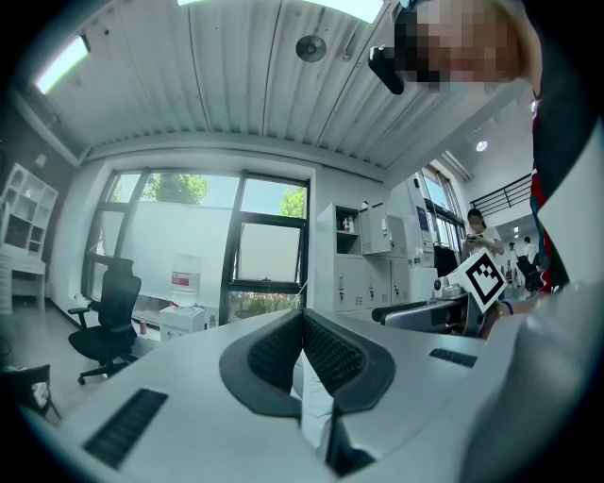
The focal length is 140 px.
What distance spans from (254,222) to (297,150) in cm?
120.1

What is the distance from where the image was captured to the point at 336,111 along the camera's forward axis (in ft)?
4.608

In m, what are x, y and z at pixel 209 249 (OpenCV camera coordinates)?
(-1.251, 0.140, 1.723)

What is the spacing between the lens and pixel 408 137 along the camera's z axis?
158.0cm

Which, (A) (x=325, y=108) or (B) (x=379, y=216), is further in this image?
(A) (x=325, y=108)

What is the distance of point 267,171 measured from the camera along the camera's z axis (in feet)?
6.752

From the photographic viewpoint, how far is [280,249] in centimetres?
201.0

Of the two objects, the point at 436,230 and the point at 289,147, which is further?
the point at 436,230

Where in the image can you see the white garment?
(316, 410)

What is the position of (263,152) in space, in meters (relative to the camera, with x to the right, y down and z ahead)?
(-0.560, -1.244, 1.821)

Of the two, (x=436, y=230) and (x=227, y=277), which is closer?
(x=227, y=277)

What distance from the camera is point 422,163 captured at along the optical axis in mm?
1709

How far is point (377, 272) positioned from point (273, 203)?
1678 millimetres

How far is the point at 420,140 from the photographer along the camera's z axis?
153.9cm

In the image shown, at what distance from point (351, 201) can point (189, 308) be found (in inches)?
94.34

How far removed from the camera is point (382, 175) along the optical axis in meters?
2.275

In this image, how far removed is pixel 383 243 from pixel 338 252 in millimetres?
599

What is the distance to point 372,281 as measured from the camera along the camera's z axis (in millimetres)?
1226
